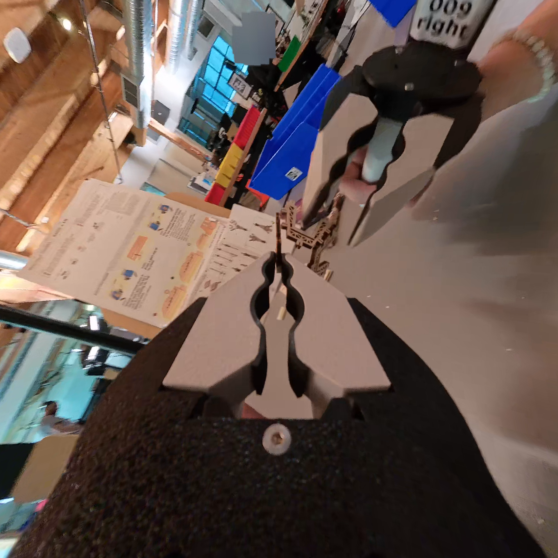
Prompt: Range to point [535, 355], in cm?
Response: 14.9 cm

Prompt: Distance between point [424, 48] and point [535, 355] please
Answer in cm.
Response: 22.0 cm

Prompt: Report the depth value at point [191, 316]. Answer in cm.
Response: 8.8 cm

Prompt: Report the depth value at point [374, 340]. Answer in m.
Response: 0.079 m

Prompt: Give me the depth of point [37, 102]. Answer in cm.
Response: 331.8 cm

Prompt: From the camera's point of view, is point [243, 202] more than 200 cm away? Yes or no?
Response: yes

